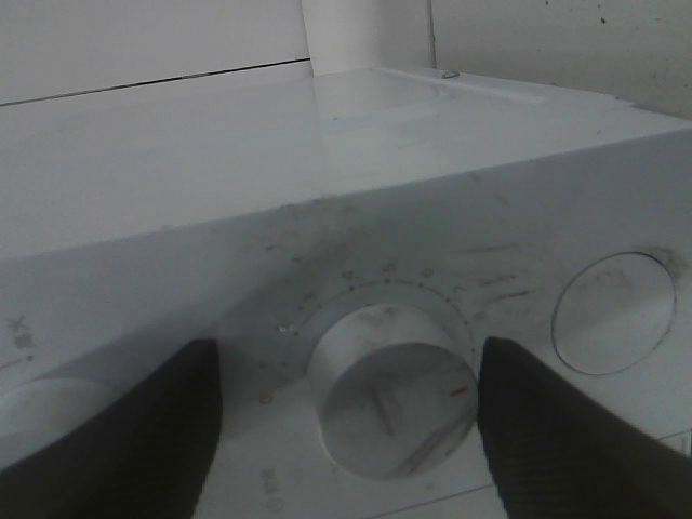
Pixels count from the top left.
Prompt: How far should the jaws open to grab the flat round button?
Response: Approximately 0.035m

